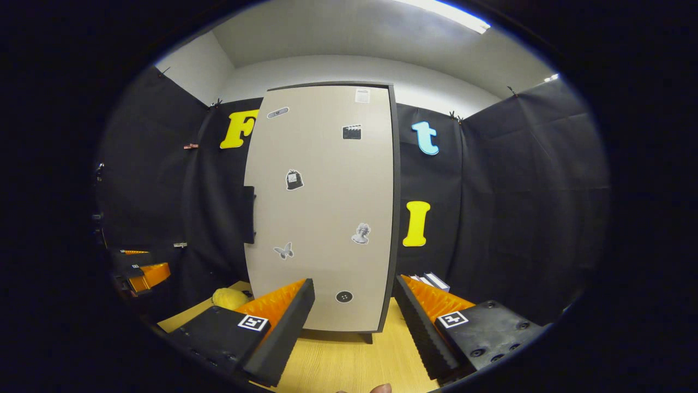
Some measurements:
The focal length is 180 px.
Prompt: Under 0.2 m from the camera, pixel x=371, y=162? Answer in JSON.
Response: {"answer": false}

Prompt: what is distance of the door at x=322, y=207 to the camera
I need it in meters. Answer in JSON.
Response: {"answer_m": 0.333}

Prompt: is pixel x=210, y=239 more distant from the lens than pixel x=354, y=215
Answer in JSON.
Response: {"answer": true}

